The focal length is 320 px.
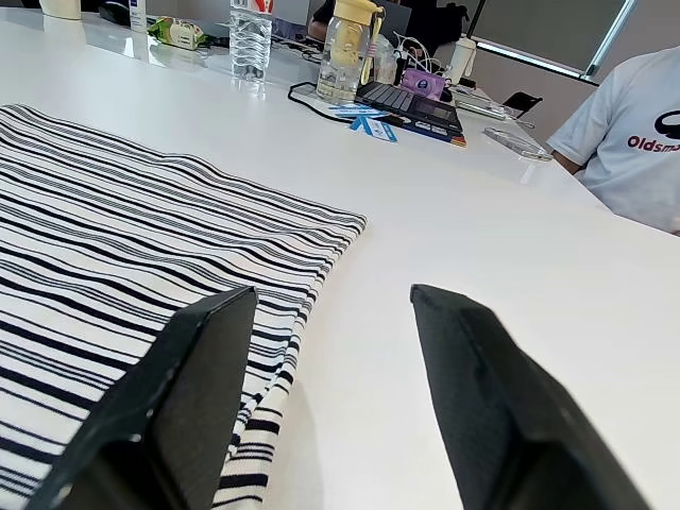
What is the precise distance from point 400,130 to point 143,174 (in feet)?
1.55

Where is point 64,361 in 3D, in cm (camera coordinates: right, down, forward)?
(-11.4, 3.7, 13.3)

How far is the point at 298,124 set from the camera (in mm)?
469

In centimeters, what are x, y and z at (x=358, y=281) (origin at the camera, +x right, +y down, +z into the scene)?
(1.3, 0.6, 22.5)

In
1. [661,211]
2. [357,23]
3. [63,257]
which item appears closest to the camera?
[63,257]

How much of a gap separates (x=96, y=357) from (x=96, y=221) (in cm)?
10.6

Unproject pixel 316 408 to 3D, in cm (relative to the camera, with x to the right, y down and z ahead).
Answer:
(-1.1, 6.1, 14.6)

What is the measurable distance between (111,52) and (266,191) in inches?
18.65

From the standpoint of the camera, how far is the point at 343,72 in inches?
24.61

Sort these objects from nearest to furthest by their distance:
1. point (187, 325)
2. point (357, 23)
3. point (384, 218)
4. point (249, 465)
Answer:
point (187, 325)
point (249, 465)
point (384, 218)
point (357, 23)

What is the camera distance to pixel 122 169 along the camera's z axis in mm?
257

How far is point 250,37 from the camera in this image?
58.8 centimetres

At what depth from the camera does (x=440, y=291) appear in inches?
3.69

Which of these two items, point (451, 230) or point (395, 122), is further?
point (395, 122)

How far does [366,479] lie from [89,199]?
240mm

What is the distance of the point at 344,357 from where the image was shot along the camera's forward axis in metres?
0.17

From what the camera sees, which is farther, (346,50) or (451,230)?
(346,50)

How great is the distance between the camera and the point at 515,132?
0.92 metres

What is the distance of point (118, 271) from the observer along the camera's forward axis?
0.17 meters

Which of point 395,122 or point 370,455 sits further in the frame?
point 395,122

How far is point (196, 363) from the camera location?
6.5cm

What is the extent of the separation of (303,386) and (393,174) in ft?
1.05

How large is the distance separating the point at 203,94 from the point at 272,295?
0.41 metres
